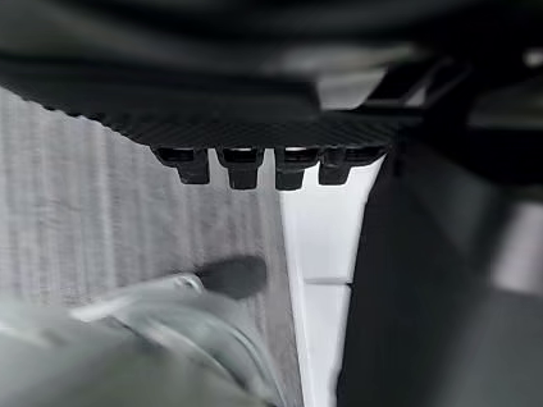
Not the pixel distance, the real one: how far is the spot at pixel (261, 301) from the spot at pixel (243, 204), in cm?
About 15.6 centimeters.
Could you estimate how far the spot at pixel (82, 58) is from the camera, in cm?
About 5.7 centimeters.
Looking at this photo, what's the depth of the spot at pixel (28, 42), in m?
About 0.057 meters.
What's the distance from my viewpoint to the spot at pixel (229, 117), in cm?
About 6.4 centimeters.
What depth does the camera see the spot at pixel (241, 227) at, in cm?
About 59.5 centimeters.
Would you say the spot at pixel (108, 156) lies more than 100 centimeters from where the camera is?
No.
